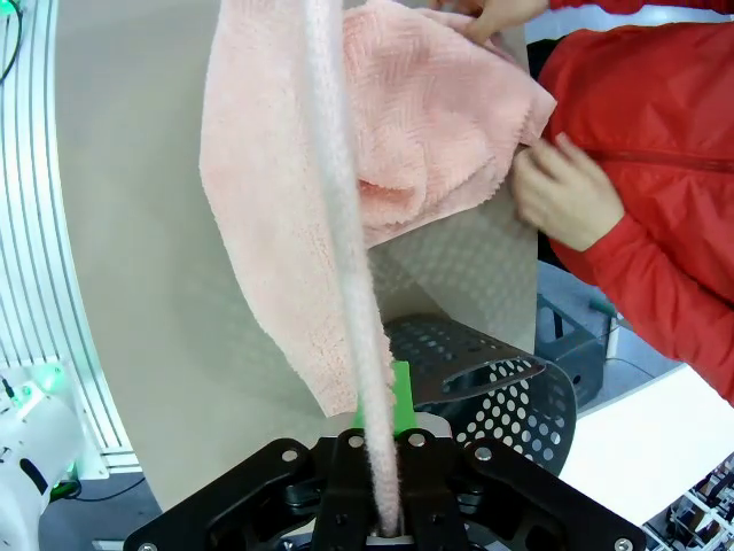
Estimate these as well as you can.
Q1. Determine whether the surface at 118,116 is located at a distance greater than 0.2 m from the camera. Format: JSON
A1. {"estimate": true}

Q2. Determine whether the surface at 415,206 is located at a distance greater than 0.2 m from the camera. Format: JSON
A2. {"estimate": true}

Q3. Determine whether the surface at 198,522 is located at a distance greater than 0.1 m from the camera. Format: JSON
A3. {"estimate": false}

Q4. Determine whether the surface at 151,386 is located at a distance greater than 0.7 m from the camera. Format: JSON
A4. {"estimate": false}

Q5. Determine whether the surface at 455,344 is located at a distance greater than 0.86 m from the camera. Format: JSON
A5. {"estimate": false}

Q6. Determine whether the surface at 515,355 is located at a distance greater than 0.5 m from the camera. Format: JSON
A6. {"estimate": false}

